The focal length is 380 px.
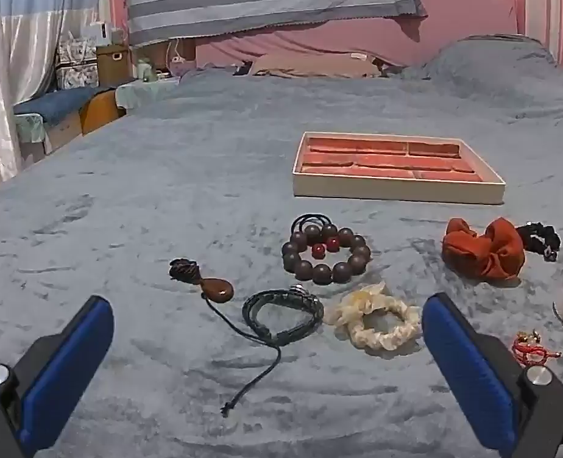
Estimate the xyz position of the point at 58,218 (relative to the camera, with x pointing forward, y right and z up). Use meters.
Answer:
(0.484, -0.327, 0.008)

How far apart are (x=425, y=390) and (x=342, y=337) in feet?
0.28

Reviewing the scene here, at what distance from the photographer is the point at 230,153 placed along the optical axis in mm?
722

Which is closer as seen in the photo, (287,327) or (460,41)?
(287,327)

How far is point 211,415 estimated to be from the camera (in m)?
0.23

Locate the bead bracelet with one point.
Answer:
(326, 255)

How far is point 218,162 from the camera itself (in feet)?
2.24

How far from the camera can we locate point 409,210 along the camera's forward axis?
0.50 meters

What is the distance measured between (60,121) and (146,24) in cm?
80.7

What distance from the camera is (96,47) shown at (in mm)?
1916

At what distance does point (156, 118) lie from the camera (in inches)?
40.64

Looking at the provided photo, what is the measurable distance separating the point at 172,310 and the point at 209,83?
1.40m

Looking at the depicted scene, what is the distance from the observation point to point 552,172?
595 millimetres

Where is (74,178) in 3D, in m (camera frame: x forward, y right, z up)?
(0.613, -0.382, 0.085)

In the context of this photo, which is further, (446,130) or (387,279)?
(446,130)

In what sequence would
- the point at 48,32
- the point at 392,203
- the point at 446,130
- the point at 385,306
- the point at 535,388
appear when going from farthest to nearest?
the point at 48,32, the point at 446,130, the point at 392,203, the point at 385,306, the point at 535,388

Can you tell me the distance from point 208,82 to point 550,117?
4.465 ft

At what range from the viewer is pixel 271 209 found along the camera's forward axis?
0.52 meters
